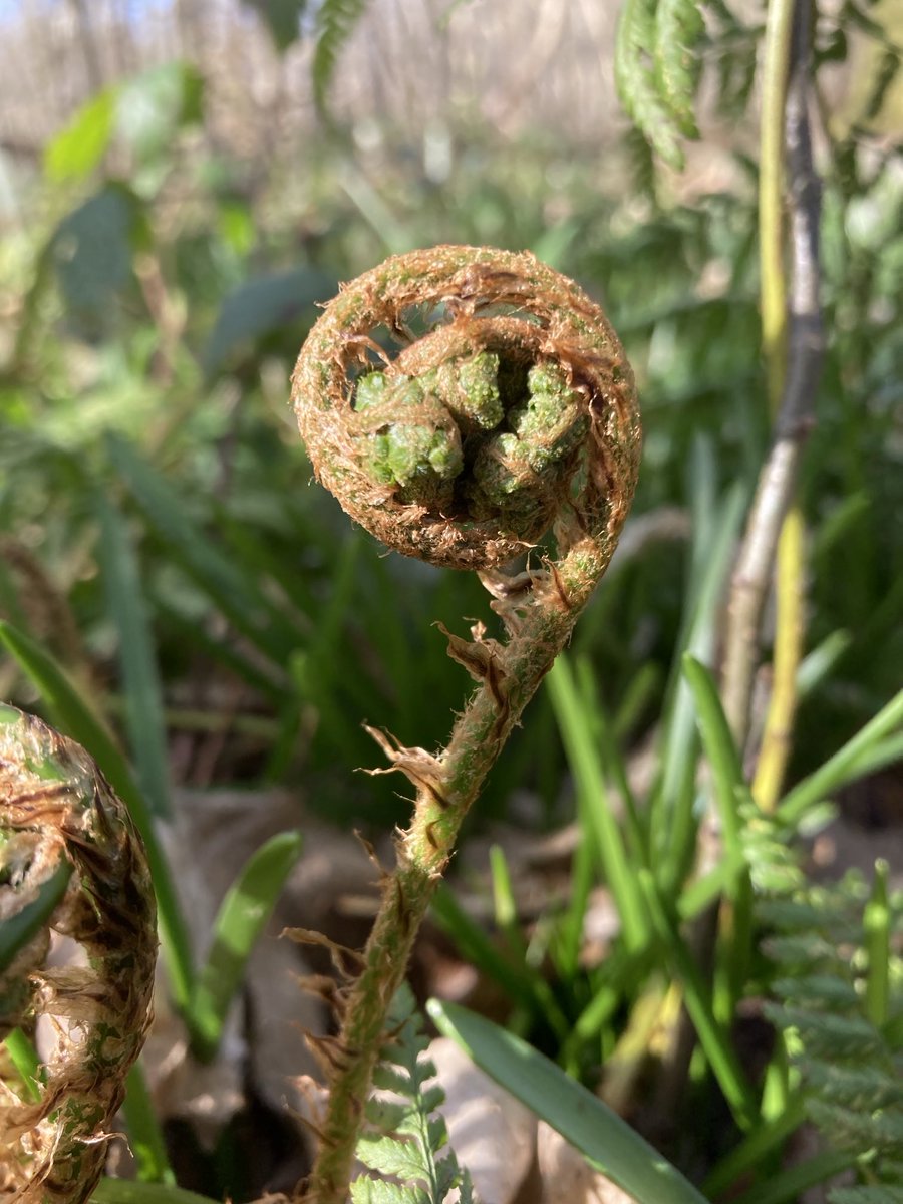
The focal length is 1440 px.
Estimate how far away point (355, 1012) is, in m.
0.185
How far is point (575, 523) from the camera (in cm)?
18.0
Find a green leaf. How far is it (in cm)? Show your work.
Pixel: (134, 657)
Edge pixels: (98, 494), (162, 814)
Span in the image = sqrt((162 - 98)^2 + (814 - 494)^2) = 326 px
True span: about 6.6 cm
Depth = focal length * true span / span in the image = 1440 * 6.6 / 326 = 29.2 cm
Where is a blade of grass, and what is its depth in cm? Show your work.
Pixel: (679, 694)
Edge pixels: (664, 890), (736, 486)
Span in the image = sqrt((736 - 664)^2 + (890 - 486)^2) = 410 px
True span: about 8.2 cm
Depth = focal length * true span / span in the image = 1440 * 8.2 / 410 = 28.8 cm
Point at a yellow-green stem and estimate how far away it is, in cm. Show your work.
Pixel: (784, 662)
Edge pixels: (770, 809), (796, 506)
Span in the image = sqrt((796 - 770)^2 + (809 - 506)^2) = 304 px
True span: about 5.3 cm
Depth = focal length * true span / span in the image = 1440 * 5.3 / 304 = 25.1 cm
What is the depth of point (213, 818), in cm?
31.5
